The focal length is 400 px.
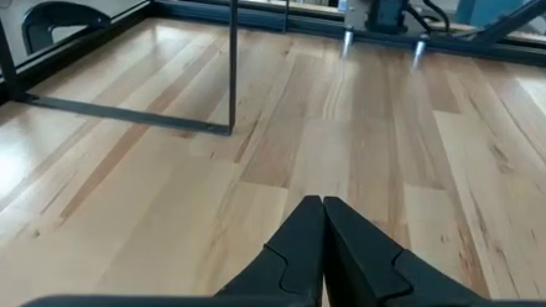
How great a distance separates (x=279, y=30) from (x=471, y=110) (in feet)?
1.027

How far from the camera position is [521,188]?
323 mm

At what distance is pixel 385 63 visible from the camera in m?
0.536

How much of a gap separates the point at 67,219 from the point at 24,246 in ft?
0.095

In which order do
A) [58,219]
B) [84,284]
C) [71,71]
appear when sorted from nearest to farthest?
[84,284] < [58,219] < [71,71]

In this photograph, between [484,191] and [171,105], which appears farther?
[171,105]

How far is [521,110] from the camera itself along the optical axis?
44.7cm

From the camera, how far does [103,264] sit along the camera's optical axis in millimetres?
238

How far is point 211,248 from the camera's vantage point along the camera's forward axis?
253 millimetres

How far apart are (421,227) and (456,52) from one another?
40.7 centimetres

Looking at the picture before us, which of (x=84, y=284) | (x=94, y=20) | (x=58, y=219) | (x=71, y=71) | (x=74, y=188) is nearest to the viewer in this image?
(x=84, y=284)

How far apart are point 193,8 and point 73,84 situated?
0.272 metres

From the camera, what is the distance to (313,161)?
0.339 m

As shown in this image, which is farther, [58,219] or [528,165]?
[528,165]

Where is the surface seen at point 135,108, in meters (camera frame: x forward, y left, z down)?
(0.394, 0.133, -0.044)

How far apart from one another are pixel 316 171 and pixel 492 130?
0.209m

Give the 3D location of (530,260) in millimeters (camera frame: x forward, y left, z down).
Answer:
(258, -172, 71)

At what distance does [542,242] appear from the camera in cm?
27.3

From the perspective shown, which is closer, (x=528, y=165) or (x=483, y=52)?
(x=528, y=165)

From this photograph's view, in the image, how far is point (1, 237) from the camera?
25.0 cm

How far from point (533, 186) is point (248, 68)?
1.070 feet

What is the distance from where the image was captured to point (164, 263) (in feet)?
0.792

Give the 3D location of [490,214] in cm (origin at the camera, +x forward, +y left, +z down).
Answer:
(29.4, -16.4, 4.6)
